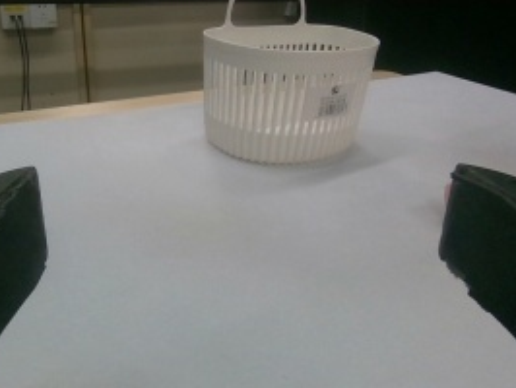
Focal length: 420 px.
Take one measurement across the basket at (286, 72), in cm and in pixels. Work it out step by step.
Actual size: about 14.2 cm
Edges: (204, 48), (365, 90)
Apparent size = sqrt((365 - 204)^2 + (90 - 48)^2) = 166 px
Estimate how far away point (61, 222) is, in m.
0.280
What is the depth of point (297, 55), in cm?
31.5
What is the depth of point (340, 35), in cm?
42.3
